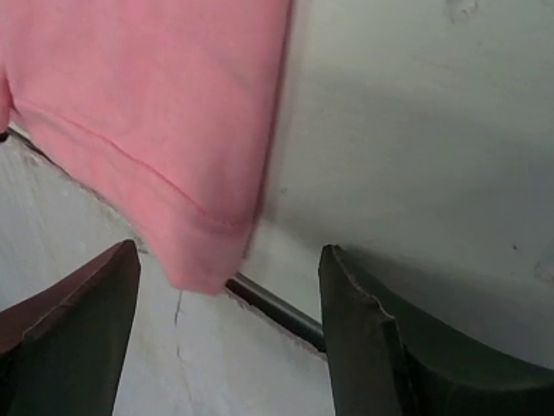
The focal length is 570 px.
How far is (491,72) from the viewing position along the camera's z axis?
0.329 ft

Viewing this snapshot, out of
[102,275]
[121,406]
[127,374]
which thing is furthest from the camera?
[121,406]

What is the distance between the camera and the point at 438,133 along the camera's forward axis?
113 mm

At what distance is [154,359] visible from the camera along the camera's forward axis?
0.851 ft

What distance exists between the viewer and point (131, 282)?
0.466ft

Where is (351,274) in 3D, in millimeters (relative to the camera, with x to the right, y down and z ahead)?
(16, 14, 123)

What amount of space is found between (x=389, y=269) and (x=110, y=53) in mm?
98

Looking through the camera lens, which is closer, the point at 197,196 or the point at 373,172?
the point at 373,172

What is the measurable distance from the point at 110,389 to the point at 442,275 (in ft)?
0.26

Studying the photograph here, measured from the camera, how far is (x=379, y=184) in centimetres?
12.9

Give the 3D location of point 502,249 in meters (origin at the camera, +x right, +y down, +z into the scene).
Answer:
(0.046, 0.008, 0.117)

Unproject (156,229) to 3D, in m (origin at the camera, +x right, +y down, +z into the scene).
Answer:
(-0.039, 0.007, 0.179)

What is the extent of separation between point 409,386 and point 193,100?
0.10m

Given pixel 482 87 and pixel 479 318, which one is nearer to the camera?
pixel 482 87

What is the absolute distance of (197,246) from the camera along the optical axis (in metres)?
0.17

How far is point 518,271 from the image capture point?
4.60 inches

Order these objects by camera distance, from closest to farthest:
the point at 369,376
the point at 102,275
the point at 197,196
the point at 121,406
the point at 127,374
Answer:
the point at 369,376
the point at 102,275
the point at 197,196
the point at 127,374
the point at 121,406

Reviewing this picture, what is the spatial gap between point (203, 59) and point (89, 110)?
5.9 centimetres

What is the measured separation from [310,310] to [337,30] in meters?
0.09

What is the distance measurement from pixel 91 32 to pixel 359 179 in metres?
0.09

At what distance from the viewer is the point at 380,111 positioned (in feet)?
0.39

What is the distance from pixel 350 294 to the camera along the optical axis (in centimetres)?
11.2
